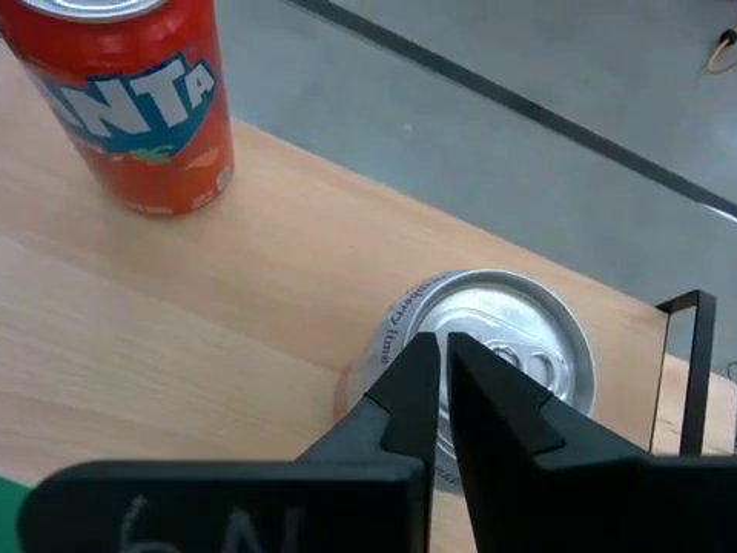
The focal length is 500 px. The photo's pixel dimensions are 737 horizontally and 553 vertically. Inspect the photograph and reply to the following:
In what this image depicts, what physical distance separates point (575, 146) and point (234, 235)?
1593 mm

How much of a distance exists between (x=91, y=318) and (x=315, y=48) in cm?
147.9

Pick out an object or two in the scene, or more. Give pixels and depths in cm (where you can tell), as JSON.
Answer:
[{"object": "silver-topped can", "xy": [507, 312]}, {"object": "Fanta can", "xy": [126, 100], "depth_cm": 16.7}]

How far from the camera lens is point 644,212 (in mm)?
1564

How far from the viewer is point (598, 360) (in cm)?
27.0

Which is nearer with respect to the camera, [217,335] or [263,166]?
[217,335]

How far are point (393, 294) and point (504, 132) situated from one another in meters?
1.44

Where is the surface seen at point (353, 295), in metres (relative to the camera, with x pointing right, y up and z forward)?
(-0.007, -0.010, 0.257)

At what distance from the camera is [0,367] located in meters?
0.22

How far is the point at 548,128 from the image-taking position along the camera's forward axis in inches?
63.14

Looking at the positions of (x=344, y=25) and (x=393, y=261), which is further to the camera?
(x=344, y=25)

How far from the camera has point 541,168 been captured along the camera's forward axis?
1.54m

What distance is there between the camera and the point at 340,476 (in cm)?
3.5

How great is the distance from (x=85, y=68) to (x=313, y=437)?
16.8cm

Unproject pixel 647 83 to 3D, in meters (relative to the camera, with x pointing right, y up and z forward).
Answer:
(1.032, 0.714, 1.764)

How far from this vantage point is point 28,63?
160 mm

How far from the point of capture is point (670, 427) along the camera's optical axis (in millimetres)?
269

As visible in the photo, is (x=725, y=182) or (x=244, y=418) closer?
(x=244, y=418)
